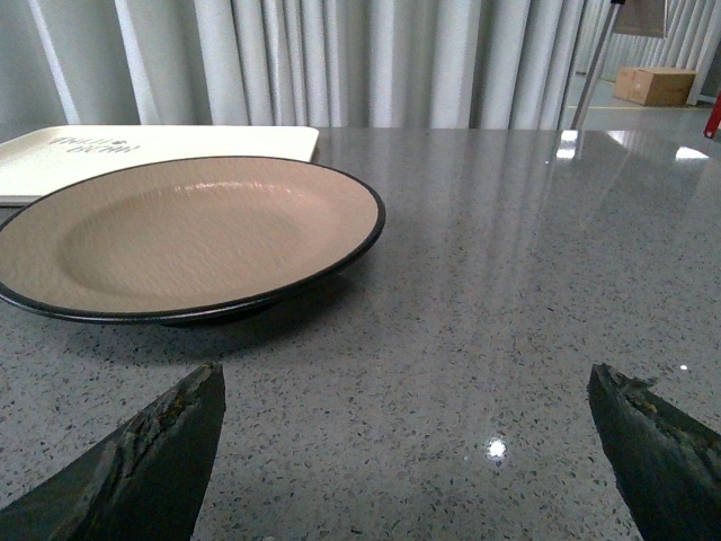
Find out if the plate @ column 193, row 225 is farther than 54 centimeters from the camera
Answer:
nope
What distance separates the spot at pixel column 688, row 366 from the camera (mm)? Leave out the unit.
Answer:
227
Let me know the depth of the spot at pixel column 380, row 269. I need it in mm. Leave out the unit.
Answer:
309
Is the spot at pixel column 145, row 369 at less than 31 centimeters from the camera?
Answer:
yep
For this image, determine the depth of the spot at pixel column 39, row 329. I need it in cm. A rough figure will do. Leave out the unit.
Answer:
25
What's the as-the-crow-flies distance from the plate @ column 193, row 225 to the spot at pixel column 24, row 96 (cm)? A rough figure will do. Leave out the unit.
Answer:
61
